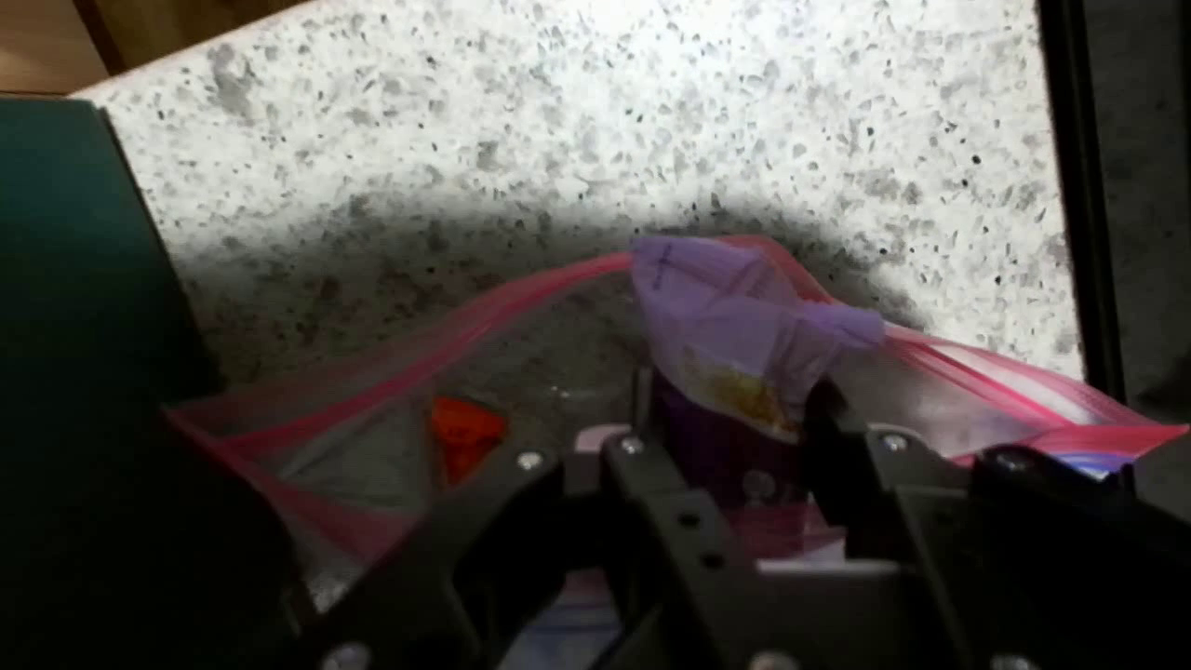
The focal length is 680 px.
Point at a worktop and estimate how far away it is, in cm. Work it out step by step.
Position in the image: (595, 131)
Edge pixels: (143, 192), (1058, 188)
Apparent span = √((1058 − 143)² + (192 − 188)²) = 915 px
Real span ≈ 28.6 cm
Distance = focal length × real span ÷ apparent span = 680 × 28.6 ÷ 915 = 21.3 cm
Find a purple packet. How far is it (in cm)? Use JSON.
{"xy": [716, 307], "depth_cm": 14.8}
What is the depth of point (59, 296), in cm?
18.1
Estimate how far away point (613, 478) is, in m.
0.116
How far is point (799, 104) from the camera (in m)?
0.201
